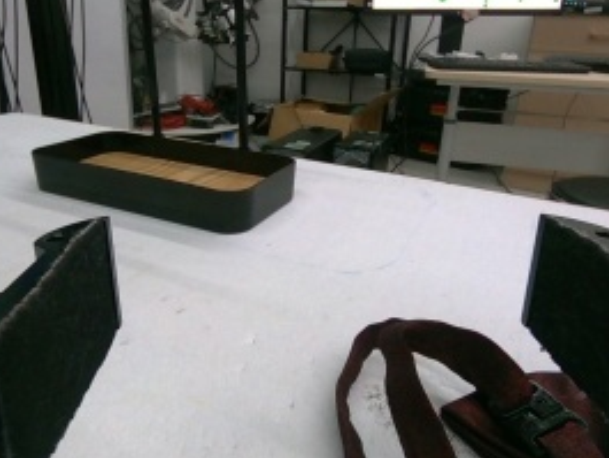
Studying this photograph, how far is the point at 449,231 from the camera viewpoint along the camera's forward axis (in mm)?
346

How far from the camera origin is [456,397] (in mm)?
195

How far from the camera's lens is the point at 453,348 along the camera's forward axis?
6.85 inches

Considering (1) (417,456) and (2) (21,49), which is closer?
(1) (417,456)

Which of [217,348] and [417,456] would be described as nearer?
[417,456]

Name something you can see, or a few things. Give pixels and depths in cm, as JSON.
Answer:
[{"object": "dark red strap", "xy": [449, 406], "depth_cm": 18.0}, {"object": "small black clasp", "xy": [536, 415], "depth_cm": 16.3}]

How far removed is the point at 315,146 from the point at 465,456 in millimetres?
1627

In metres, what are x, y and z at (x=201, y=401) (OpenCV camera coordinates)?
(-0.039, 0.064, 0.185)

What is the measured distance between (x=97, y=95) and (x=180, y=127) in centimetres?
58.8

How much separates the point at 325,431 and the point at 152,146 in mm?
339

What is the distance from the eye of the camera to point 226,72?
11.004ft

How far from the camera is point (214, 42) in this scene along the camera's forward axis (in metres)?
3.044

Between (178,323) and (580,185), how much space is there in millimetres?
1239

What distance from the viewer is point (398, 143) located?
9.787 feet

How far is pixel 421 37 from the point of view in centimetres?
307.4

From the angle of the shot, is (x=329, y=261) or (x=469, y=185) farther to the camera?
(x=469, y=185)

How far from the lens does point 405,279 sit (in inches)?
11.07

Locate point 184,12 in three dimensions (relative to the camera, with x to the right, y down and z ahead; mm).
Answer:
(-705, -1274, 2876)
